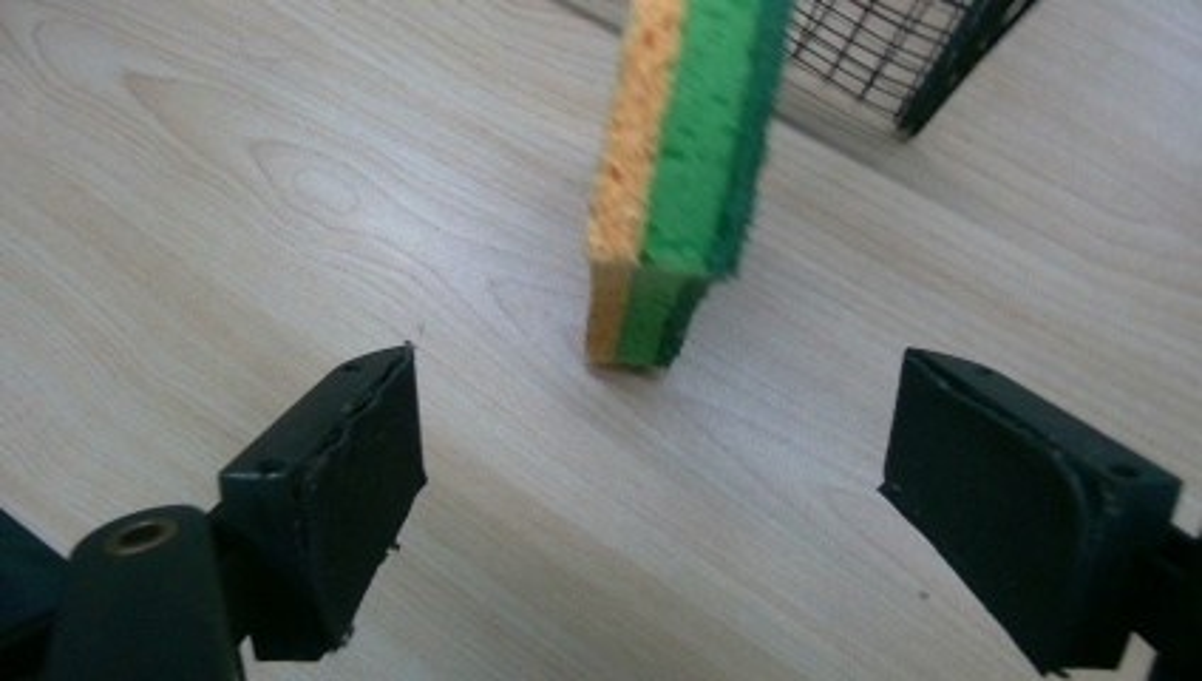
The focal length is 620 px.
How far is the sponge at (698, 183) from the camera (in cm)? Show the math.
Physical size ~ 2.7 cm
Opposite edges: (600, 163), (756, 195)
Apparent size = sqrt((756 - 600)**2 + (195 - 163)**2) = 159 px
Distance from the camera = focal length * physical size / apparent size = 620 * 2.7 / 159 = 10.5 cm
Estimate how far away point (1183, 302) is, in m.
0.19
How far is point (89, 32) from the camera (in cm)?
22.6
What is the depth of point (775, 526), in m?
0.18
